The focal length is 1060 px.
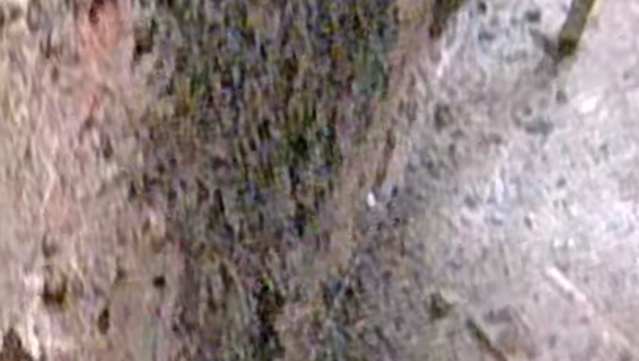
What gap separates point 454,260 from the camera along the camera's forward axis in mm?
1732

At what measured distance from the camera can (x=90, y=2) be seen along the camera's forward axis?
622mm

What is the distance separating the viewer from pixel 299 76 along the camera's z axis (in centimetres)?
109.9

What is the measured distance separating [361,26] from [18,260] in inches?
28.90

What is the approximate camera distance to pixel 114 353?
855 mm

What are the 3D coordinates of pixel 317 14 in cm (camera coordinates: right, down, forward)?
(-0.2, -16.8, 108.4)

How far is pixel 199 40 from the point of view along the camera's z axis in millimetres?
798

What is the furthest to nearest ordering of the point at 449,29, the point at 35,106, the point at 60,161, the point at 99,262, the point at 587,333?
1. the point at 449,29
2. the point at 587,333
3. the point at 99,262
4. the point at 60,161
5. the point at 35,106

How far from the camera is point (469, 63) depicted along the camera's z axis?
2020 millimetres

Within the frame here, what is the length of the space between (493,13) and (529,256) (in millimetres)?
573

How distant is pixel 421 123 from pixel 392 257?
11.81 inches

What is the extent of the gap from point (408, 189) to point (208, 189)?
915 mm

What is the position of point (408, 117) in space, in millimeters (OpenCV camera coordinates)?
(154, -109, 1842)

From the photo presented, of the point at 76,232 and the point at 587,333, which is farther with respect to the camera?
the point at 587,333

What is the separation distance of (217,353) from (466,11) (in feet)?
3.501

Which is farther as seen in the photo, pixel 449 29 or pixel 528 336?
pixel 449 29

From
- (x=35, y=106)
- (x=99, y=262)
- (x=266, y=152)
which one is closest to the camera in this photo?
(x=35, y=106)

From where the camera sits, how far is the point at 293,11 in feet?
3.291

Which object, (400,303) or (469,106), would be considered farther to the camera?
(469,106)

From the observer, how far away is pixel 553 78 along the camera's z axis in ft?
6.385

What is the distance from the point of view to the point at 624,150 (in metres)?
1.935

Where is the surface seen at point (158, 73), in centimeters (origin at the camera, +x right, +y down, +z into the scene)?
(-11.3, -7.5, 74.7)

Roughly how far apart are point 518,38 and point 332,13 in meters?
1.017
